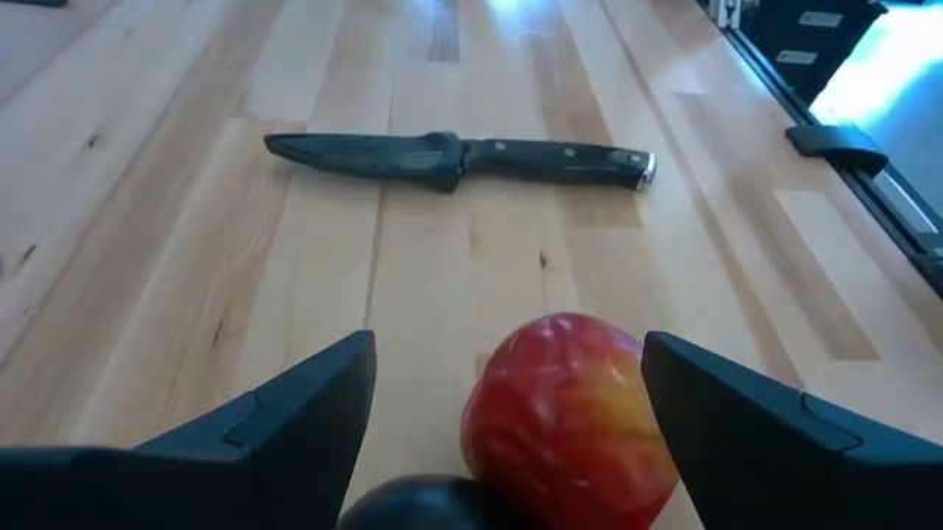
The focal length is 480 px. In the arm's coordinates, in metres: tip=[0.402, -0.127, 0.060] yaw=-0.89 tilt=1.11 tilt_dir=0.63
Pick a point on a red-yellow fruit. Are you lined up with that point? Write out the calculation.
Red-yellow fruit: pixel (568, 424)
Going straight down, the gripper lands at: (509, 387)
Offset right in the image: about 0.014 m
Offset up in the image: about -0.010 m
Image right, in the arm's axes = (cos(yaw), sin(yaw)) = (cos(-0.89), sin(-0.89)) = (0.629, -0.777)
Image up, in the arm's axes = (-sin(yaw), cos(yaw)) = (0.777, 0.629)
Move = offset right * image right + offset up * image up = 0.014 * (0.629, -0.777) + (-0.010) * (0.777, 0.629) = (0.001, -0.017) m
New position = tip + move = (0.402, -0.127) + (0.001, -0.017) = (0.403, -0.144) m
Distance to move = sqrt(0.001^2 + (-0.017)^2) = 0.017 m
Lined up (within 0.02 m)? 0.017 < 0.02, so yes
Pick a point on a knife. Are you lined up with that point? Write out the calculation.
Knife: pixel (457, 156)
Going straight down, the gripper lands at: (509, 387)
Offset right in the image: about -0.015 m
Offset up in the image: about 0.142 m
Image right, in the arm's axes = (cos(yaw), sin(yaw)) = (cos(-0.89), sin(-0.89)) = (0.629, -0.777)
Image up, in the arm's axes = (-sin(yaw), cos(yaw)) = (0.777, 0.629)
Move = offset right * image right + offset up * image up = -0.015 * (0.629, -0.777) + 0.142 * (0.777, 0.629) = (0.101, 0.101) m
New position = tip + move = (0.402, -0.127) + (0.101, 0.101) = (0.503, -0.026) m
Distance to move = sqrt(0.101^2 + 0.101^2) = 0.143 m
Lined up (within 0.02 m)? 0.143 >= 0.02, so no
